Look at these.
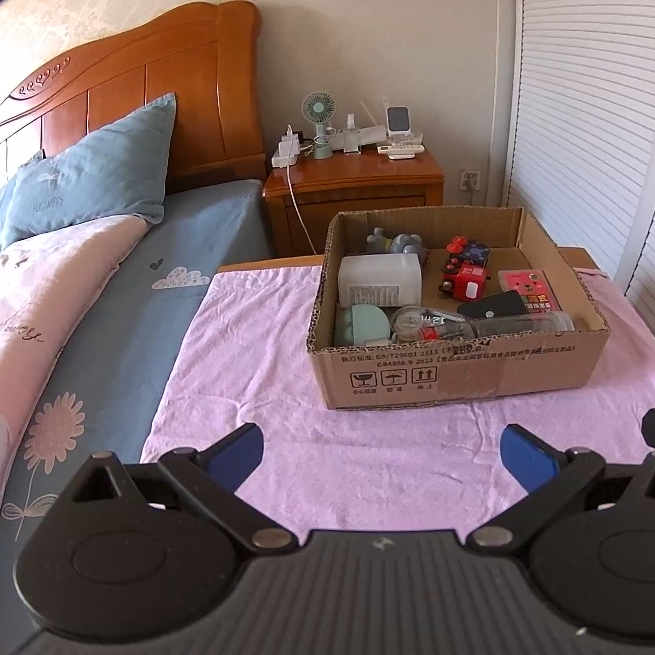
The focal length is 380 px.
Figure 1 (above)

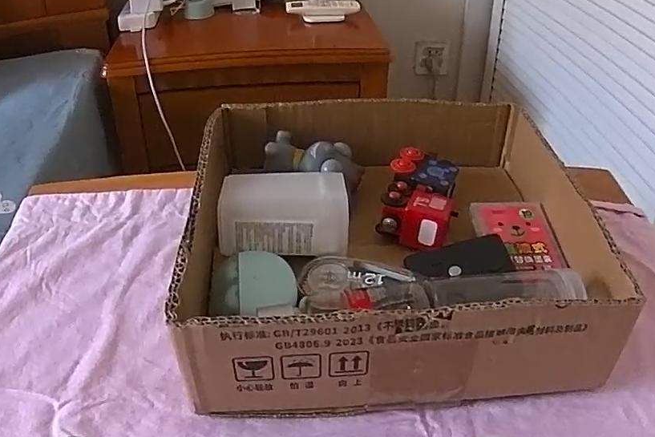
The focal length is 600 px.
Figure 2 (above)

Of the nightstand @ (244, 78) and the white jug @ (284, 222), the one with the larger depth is the nightstand.
